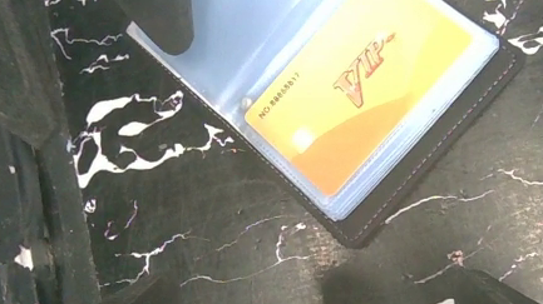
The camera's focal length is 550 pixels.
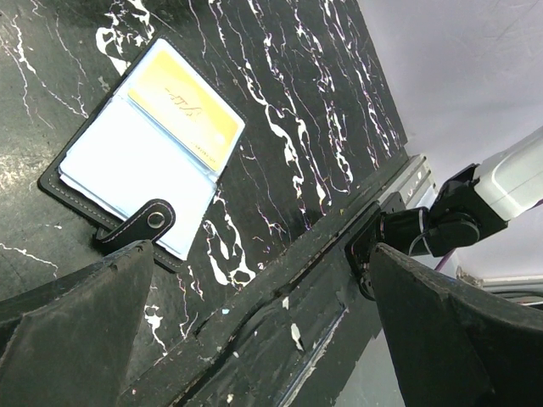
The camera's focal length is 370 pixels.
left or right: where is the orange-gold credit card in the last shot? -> Left
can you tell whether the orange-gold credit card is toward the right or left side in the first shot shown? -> Right
